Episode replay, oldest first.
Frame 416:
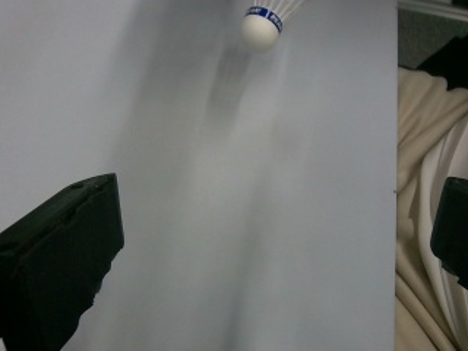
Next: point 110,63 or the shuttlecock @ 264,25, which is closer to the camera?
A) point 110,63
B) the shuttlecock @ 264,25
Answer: B) the shuttlecock @ 264,25
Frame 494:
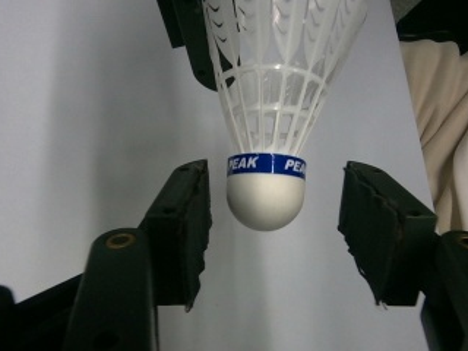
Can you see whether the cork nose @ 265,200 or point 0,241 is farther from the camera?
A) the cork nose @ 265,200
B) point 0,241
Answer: B) point 0,241
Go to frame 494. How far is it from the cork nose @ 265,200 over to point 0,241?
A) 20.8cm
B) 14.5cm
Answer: A) 20.8cm
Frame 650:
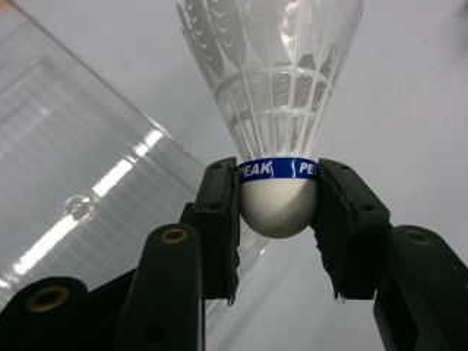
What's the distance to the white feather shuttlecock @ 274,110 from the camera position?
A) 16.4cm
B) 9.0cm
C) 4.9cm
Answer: B) 9.0cm
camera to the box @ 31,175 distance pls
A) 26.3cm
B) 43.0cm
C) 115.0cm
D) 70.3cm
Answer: A) 26.3cm
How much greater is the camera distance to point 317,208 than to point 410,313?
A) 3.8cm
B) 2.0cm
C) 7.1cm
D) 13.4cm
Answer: A) 3.8cm
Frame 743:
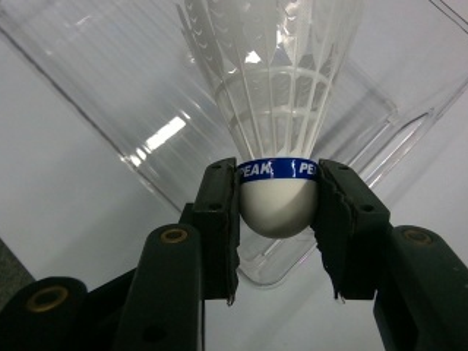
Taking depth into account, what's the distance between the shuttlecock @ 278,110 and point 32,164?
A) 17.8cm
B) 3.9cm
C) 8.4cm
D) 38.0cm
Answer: A) 17.8cm
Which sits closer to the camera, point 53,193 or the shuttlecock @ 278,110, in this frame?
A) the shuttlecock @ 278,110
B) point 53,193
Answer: A) the shuttlecock @ 278,110
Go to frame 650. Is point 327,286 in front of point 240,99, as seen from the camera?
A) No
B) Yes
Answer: A) No
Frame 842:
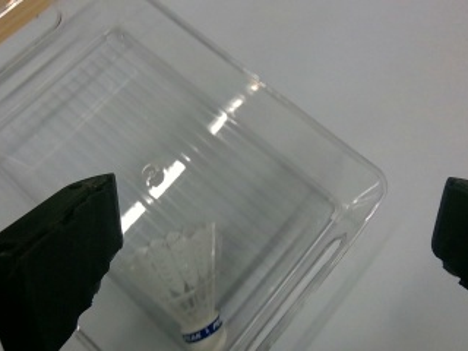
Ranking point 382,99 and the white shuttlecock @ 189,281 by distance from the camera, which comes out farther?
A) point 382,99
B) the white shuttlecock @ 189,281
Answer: A) point 382,99
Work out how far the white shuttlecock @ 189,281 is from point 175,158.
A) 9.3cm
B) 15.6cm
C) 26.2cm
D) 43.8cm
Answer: A) 9.3cm
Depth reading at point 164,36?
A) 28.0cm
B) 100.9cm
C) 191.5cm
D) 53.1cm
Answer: A) 28.0cm
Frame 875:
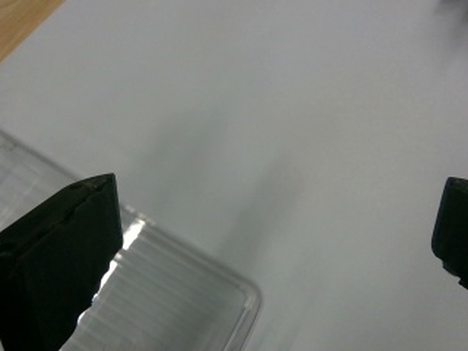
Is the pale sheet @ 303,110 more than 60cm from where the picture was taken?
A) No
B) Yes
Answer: A) No
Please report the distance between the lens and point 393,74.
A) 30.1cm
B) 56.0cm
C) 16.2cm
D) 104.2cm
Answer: A) 30.1cm
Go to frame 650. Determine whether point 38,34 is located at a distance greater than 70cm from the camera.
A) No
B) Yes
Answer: A) No
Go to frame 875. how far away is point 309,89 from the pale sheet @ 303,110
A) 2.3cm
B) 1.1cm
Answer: A) 2.3cm
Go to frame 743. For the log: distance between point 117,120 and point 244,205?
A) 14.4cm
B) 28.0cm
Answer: A) 14.4cm
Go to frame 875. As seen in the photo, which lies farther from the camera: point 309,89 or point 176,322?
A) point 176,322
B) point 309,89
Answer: B) point 309,89
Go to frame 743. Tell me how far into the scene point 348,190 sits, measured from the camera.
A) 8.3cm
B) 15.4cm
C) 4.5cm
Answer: A) 8.3cm
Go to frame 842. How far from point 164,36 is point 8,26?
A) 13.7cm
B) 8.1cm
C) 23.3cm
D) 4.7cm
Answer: A) 13.7cm
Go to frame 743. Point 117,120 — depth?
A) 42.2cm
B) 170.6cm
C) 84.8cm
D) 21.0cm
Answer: D) 21.0cm
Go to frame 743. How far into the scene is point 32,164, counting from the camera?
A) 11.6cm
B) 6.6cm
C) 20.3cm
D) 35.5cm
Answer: C) 20.3cm
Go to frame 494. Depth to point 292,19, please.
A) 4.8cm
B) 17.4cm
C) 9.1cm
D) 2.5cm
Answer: C) 9.1cm
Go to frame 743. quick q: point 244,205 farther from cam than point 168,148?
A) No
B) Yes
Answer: A) No
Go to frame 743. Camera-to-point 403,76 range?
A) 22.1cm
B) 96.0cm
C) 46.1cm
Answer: A) 22.1cm
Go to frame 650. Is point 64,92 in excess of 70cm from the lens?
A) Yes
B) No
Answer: B) No
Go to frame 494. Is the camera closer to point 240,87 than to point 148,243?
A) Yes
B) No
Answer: B) No
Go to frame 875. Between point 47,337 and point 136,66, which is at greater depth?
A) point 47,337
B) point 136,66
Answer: B) point 136,66
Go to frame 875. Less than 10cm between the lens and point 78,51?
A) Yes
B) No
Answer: B) No
